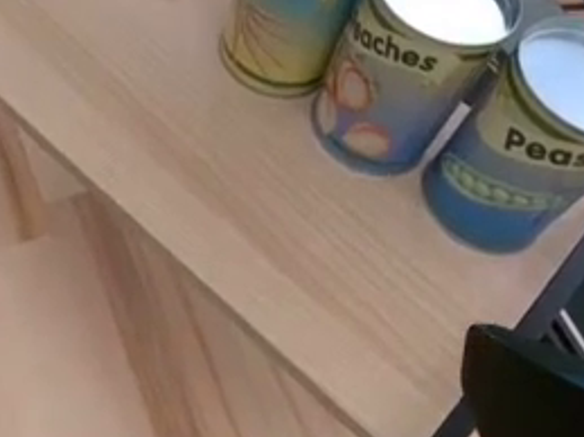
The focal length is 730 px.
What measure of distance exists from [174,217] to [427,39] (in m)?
0.14

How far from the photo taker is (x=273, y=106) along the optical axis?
16.22 inches

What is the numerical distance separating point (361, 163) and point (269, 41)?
81mm

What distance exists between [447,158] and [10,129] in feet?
1.07

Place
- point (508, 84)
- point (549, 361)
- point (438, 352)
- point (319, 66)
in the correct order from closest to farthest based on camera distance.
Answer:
point (549, 361), point (508, 84), point (438, 352), point (319, 66)

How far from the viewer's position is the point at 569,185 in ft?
1.14

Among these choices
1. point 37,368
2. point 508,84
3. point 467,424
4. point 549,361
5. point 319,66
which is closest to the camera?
point 549,361

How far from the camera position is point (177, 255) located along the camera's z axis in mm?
349

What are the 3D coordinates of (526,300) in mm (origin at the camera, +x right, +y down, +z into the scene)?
(115, 42, 391)

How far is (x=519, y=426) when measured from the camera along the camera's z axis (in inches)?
3.86

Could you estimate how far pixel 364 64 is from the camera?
1.165 feet

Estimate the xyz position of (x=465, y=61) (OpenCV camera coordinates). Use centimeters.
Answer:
(7.4, -6.9, 33.8)

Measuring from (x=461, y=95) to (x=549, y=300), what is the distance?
0.11 m

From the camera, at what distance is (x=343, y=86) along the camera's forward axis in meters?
0.37

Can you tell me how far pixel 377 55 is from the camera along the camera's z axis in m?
0.35

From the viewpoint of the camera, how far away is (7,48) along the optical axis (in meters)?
0.39

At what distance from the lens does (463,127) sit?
372 mm

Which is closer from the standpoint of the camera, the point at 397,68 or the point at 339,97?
the point at 397,68

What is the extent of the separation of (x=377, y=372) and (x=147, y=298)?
0.20 metres

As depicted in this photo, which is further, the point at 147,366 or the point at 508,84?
the point at 147,366

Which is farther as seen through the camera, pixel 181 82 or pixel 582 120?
pixel 181 82

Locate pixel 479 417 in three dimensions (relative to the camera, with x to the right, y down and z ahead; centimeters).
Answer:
(2.6, 2.8, 10.9)

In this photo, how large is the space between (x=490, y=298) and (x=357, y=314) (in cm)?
7.2
